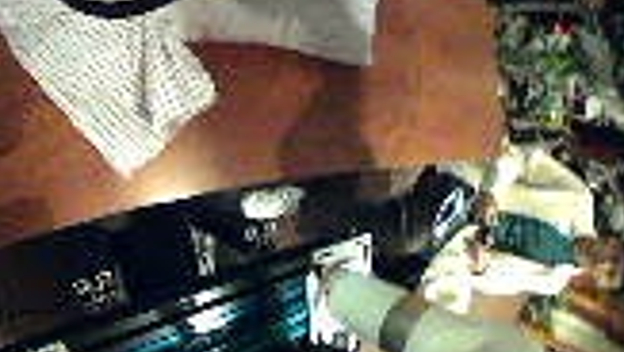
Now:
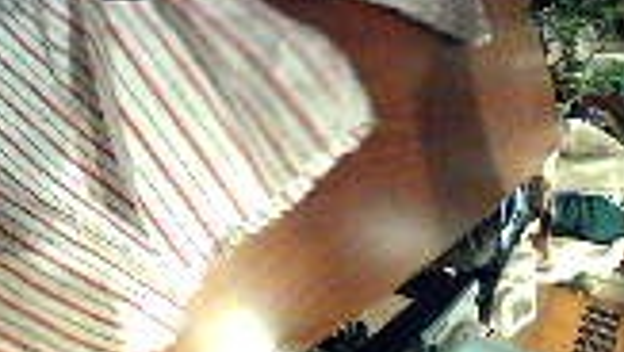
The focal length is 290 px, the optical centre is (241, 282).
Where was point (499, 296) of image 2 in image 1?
[425, 282]
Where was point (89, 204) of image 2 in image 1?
[134, 114]
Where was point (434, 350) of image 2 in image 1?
[320, 268]
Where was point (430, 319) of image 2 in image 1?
[320, 246]
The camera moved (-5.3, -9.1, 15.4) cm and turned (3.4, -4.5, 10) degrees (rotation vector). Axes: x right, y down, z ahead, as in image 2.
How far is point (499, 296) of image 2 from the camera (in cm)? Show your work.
Same point in image 1: (425, 282)
Lens distortion: too large to triangulate
Estimated depth ≈ 56.8 cm
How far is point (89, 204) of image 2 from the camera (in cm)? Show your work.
Same point in image 1: (134, 114)
Lens distortion: too large to triangulate
Estimated depth ≈ 7.2 cm
